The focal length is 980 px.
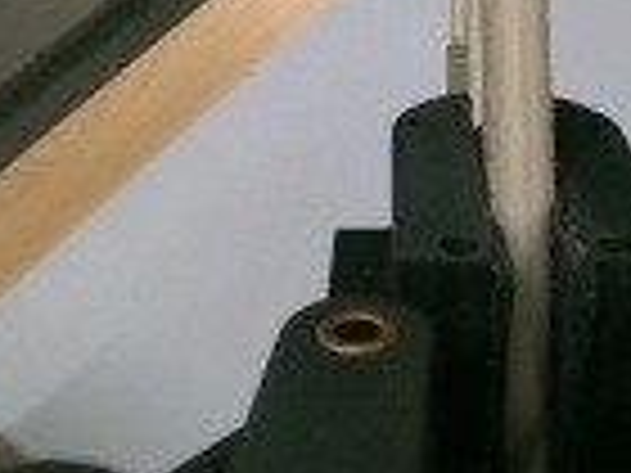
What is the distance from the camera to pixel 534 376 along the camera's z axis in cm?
8.5

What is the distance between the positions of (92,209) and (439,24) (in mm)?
219

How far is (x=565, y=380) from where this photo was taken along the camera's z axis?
81 mm

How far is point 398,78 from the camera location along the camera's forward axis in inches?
20.74

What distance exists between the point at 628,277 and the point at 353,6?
513 mm

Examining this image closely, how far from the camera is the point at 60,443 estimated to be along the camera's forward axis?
449 millimetres

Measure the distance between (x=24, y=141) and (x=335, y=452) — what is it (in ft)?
4.830

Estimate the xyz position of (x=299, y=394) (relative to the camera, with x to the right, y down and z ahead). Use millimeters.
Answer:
(-1, 10, 67)

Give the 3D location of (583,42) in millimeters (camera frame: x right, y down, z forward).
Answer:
(145, -104, 510)

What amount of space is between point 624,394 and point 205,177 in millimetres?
451

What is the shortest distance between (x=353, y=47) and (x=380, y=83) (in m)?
0.035

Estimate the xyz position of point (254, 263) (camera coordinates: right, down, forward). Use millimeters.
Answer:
(-28, 12, 480)

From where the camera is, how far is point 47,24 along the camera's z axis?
1.612 meters

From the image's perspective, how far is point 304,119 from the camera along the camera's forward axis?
0.527 meters

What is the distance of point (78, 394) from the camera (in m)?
0.463

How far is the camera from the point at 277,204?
1.631 ft

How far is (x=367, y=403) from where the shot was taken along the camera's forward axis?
66mm

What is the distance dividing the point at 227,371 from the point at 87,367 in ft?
0.225
